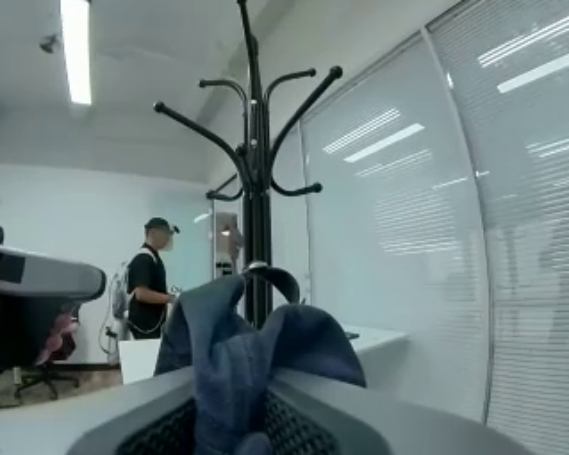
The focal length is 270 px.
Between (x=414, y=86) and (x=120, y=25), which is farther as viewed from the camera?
(x=120, y=25)

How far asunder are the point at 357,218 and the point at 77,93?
8.121ft

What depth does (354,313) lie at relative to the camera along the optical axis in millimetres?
1496

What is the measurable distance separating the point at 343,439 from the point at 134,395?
0.063 m

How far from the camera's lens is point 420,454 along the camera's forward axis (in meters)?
0.051

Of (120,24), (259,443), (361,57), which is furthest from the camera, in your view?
(120,24)

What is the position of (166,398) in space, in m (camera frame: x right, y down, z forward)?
(-0.035, 0.054, 0.070)

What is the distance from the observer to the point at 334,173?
168.9cm

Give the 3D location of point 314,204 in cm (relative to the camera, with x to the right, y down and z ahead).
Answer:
(20.6, -15.6, 182.7)

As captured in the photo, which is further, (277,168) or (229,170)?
(229,170)

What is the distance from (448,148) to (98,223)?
11.191 ft

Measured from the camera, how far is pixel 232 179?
3069 millimetres

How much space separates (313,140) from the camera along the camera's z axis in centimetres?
186.2

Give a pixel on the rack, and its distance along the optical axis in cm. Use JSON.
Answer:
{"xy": [252, 172], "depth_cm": 47.3}

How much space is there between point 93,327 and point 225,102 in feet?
10.592

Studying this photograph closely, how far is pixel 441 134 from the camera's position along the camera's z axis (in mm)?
1127

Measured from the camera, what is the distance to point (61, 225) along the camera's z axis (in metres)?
2.538

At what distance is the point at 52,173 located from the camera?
2533mm
